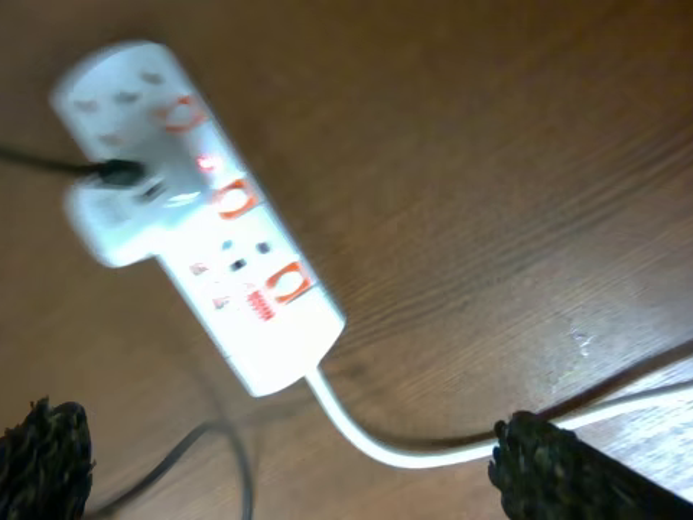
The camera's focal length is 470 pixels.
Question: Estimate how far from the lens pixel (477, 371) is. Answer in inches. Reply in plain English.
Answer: It's 11 inches away.

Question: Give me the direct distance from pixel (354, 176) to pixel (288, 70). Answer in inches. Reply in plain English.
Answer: Just about 3 inches.

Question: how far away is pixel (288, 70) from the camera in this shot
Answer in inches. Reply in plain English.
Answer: The camera is 10 inches from pixel (288, 70).

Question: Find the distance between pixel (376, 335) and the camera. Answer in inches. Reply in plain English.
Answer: I'd say 11 inches.

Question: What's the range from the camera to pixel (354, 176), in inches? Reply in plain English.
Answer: I'd estimate 11 inches.

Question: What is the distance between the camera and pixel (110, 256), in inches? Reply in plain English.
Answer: 9 inches.

